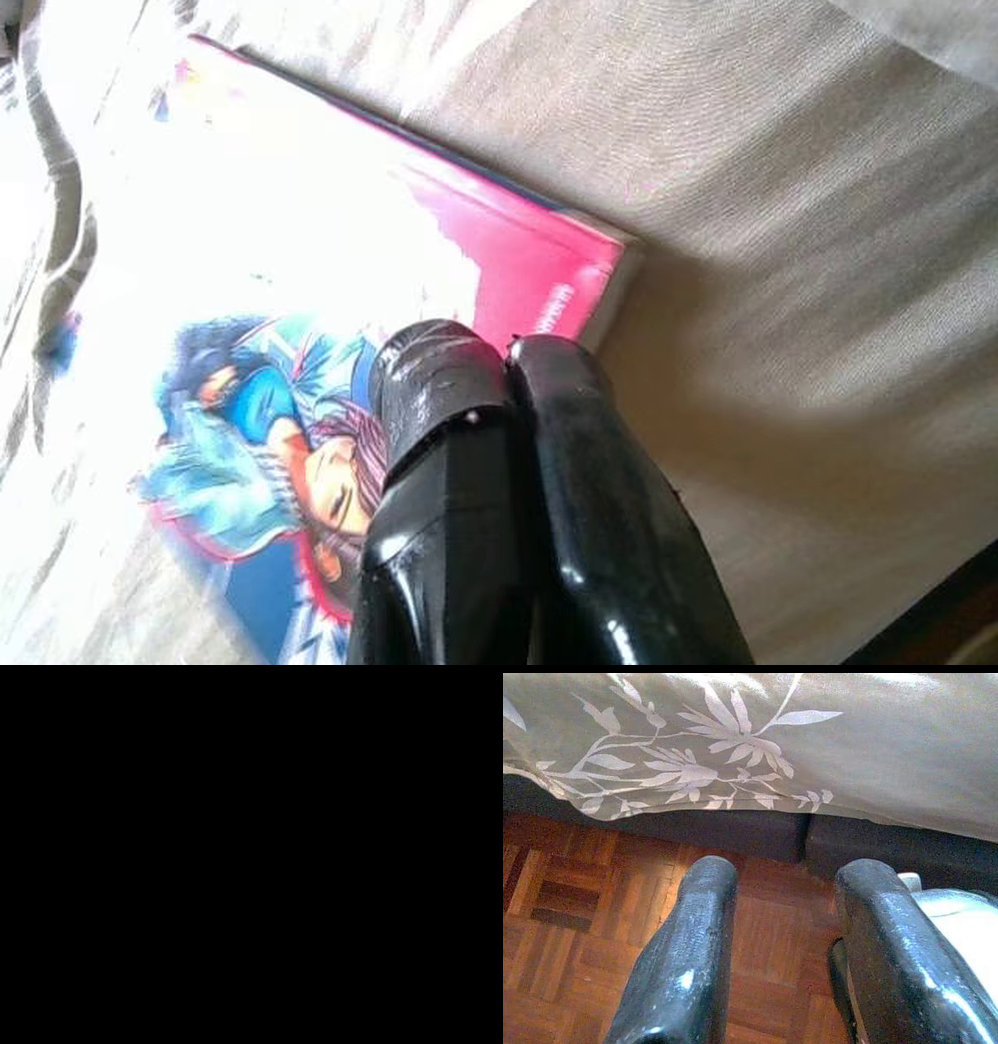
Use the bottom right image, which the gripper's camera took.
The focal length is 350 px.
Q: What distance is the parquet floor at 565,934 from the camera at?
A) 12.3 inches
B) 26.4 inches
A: B
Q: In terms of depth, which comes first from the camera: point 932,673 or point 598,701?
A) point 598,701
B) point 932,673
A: B
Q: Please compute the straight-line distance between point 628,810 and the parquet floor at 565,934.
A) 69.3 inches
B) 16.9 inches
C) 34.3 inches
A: B
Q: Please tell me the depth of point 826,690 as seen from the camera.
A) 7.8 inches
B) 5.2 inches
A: A
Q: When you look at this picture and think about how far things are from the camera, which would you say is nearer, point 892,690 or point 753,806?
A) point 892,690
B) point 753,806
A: A
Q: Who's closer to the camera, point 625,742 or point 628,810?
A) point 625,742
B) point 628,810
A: A
